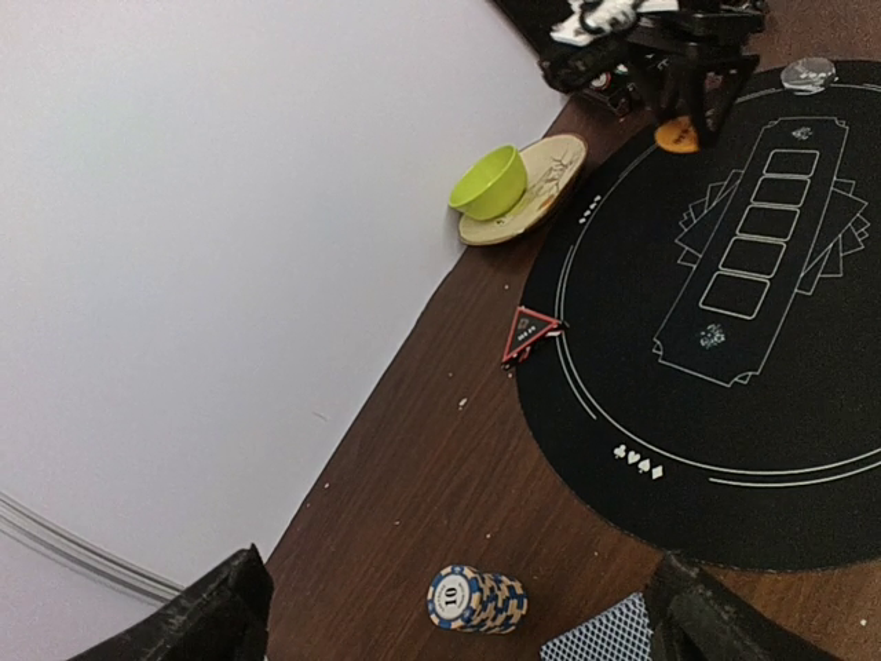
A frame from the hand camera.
Along where the gripper points, the separation between its tips and the red triangle marker seen at 530,327 is 31.5 centimetres.
To line the gripper up with the orange disc seen at 677,137, it should move 16.5 centimetres right and 10.6 centimetres up.
In the photo, the red triangle marker seen at 530,327 is found to the right of the gripper.
